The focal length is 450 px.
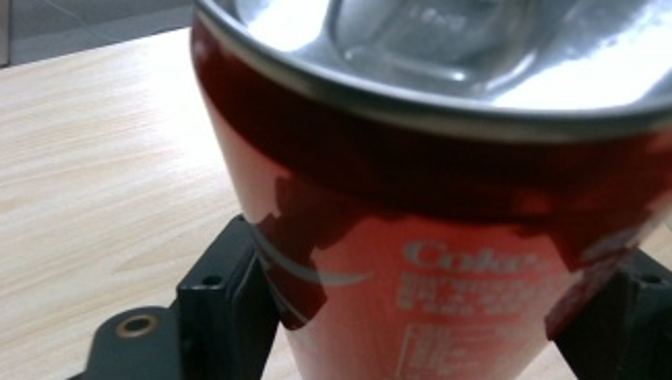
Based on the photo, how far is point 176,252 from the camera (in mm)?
194

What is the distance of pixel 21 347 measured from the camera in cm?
17.1

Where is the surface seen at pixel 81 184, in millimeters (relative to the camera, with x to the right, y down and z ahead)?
(-118, -2, 220)

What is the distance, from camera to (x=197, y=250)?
194 mm

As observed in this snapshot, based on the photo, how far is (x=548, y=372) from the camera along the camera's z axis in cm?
15.4

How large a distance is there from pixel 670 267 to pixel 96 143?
0.905ft

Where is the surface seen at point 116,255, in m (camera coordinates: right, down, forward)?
(-0.091, 0.028, 0.195)

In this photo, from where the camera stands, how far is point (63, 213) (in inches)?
8.26

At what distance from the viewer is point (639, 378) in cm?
7.0

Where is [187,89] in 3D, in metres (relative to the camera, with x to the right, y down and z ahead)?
(-0.083, -0.056, 0.262)

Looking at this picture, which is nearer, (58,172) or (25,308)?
(25,308)

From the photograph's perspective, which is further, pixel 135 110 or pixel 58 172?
pixel 135 110

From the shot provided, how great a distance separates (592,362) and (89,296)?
7.02 inches

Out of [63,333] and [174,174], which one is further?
[174,174]

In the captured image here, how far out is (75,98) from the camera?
26.1 cm

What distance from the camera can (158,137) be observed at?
23.9 cm

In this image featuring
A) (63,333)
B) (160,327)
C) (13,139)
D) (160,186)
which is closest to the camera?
(160,327)

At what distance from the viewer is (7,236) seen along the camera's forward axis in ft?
0.667

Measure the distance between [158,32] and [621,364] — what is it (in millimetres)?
1656

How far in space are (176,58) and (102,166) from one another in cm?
8.8

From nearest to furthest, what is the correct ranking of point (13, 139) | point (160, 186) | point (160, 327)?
point (160, 327)
point (160, 186)
point (13, 139)

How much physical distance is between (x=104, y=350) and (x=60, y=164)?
7.76 inches

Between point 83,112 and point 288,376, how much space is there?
7.30 inches
